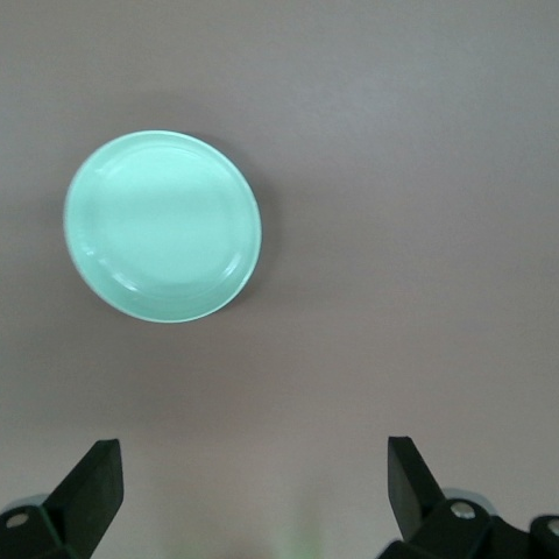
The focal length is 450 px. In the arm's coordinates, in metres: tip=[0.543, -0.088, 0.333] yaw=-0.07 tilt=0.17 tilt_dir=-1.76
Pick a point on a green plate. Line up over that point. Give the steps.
Green plate: pixel (163, 221)
Spot straight below the gripper: (277, 247)
Gap right in the image: about -0.120 m
Gap up in the image: about 0.030 m
Image right, in the arm's axes = (cos(yaw), sin(yaw)) = (cos(-0.07), sin(-0.07)) = (0.998, -0.070)
Image up, in the arm's axes = (-sin(yaw), cos(yaw)) = (0.070, 0.998)
Move = gap right * image right + gap up * image up = -0.120 * (0.998, -0.070) + 0.030 * (0.070, 0.998) = (-0.118, 0.038) m
Goal = tip + move = (0.543, -0.088) + (-0.118, 0.038) = (0.425, -0.050) m
Distance to move = sqrt((-0.118)^2 + 0.038^2) = 0.124 m
Lined up already (within 0.02 m)? 0.124 >= 0.02, so no
